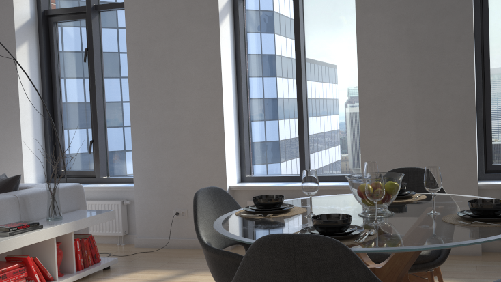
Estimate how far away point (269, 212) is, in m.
3.030
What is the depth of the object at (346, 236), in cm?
238.0
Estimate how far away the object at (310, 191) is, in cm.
285.1
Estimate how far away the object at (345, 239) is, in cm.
238.1
